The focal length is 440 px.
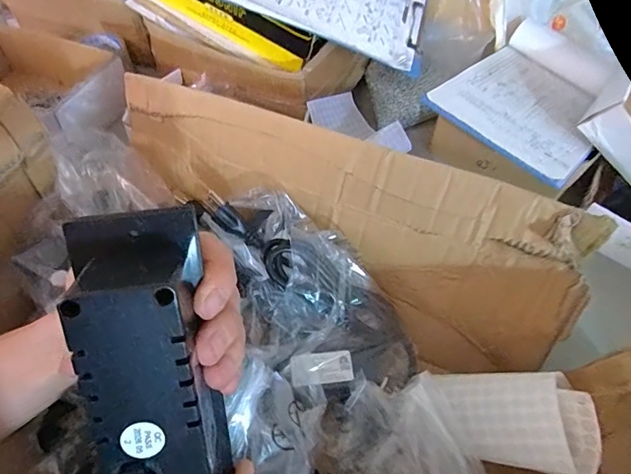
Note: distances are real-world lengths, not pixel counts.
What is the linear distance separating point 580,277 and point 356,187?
234 millimetres

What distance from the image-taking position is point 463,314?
0.491m

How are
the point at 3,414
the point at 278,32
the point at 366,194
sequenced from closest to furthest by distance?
the point at 3,414 < the point at 366,194 < the point at 278,32

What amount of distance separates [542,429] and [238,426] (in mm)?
238

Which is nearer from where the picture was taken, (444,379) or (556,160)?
(444,379)

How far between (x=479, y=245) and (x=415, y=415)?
0.187m

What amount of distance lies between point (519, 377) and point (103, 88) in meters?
0.681

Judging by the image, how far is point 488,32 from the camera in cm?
74.0

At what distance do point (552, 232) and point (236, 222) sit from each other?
312mm

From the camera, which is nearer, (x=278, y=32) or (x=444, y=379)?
(x=444, y=379)

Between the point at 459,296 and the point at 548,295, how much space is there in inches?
3.51

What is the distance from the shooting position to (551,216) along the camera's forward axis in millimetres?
419

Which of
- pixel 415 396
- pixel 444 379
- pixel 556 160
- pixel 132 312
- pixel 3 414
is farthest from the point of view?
pixel 556 160

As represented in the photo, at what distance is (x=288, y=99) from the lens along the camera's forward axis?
67.3cm

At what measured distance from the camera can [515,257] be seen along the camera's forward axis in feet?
1.461

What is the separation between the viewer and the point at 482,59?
71.3cm

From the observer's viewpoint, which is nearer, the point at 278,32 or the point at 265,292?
the point at 265,292

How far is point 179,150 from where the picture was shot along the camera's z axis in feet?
1.761

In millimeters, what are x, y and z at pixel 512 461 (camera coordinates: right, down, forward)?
(165, 189, 369)

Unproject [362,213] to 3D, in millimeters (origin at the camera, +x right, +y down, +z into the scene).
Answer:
(53, -27, 492)

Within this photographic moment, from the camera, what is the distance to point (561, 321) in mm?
427

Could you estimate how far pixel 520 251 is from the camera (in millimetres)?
442

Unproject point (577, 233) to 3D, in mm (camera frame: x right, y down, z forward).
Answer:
(249, -4, 416)
